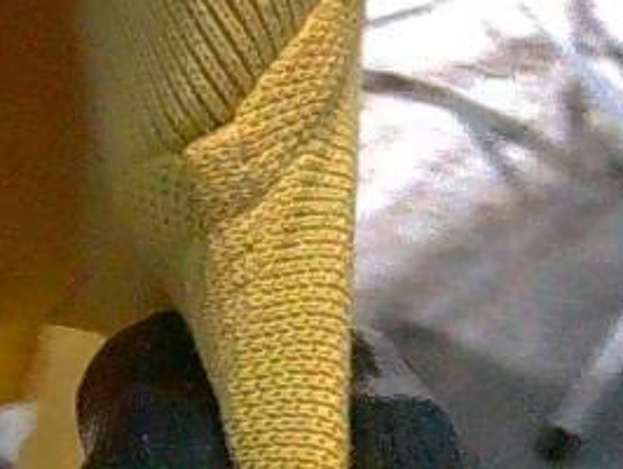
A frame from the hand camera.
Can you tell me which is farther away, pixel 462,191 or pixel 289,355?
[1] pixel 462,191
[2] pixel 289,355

1

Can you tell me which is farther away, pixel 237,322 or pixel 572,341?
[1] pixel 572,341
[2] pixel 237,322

1

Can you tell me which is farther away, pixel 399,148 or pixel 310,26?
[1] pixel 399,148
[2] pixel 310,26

1

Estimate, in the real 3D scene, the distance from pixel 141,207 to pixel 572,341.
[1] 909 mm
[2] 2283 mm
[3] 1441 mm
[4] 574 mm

1

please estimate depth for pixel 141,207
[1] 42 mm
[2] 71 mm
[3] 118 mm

2

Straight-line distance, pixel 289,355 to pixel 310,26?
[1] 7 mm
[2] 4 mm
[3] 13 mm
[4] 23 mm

4

